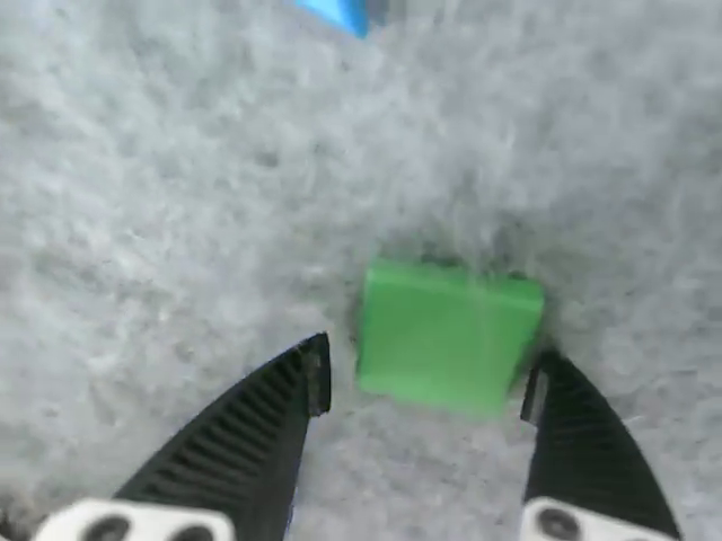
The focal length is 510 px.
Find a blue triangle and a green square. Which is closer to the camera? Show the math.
Blue triangle: pixel (354, 16), depth ≈ 8.0 cm
Green square: pixel (447, 333), depth ≈ 11.4 cm
Comparison: 8.0 < 11.4
Answer: blue triangle
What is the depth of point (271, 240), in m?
0.114
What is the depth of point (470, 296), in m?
0.107
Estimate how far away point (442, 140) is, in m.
0.093
